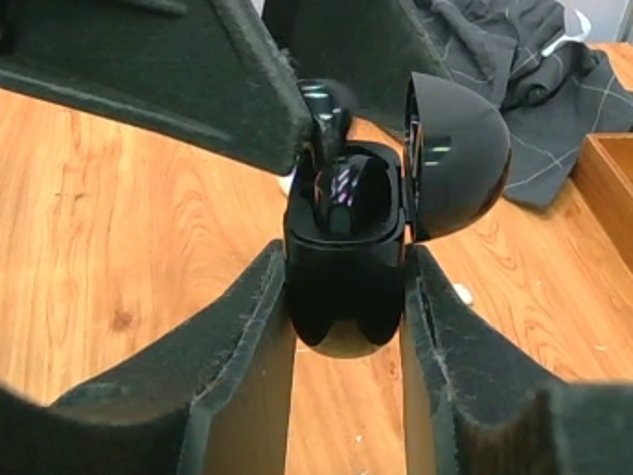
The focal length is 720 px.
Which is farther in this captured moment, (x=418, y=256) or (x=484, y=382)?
(x=418, y=256)

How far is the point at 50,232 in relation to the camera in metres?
0.511

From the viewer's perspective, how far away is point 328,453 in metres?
0.395

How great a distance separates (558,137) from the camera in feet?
2.017

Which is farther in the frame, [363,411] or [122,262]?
[122,262]

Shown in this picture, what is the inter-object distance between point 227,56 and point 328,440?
30.6 centimetres

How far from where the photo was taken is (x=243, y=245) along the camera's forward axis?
1.689ft

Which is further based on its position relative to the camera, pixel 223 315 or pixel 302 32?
pixel 302 32

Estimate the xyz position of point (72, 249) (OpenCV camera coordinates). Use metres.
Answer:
(-0.163, 0.007, 0.501)

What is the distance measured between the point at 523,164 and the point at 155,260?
311mm

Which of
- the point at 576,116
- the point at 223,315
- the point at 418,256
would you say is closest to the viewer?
the point at 223,315

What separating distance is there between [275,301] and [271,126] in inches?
1.36

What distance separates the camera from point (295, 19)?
224 millimetres

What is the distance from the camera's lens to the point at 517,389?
7.6 centimetres

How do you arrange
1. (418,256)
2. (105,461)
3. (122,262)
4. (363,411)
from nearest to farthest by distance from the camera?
(105,461) → (418,256) → (363,411) → (122,262)

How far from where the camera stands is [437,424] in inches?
2.59

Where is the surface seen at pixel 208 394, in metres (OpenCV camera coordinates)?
(-0.011, 0.016, 0.078)

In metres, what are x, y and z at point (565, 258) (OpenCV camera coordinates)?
(0.186, 0.016, 0.523)

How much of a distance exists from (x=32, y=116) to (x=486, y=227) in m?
0.389

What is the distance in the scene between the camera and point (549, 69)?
0.621 meters

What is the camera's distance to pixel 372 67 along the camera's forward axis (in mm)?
213

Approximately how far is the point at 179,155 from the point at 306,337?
1.598 feet
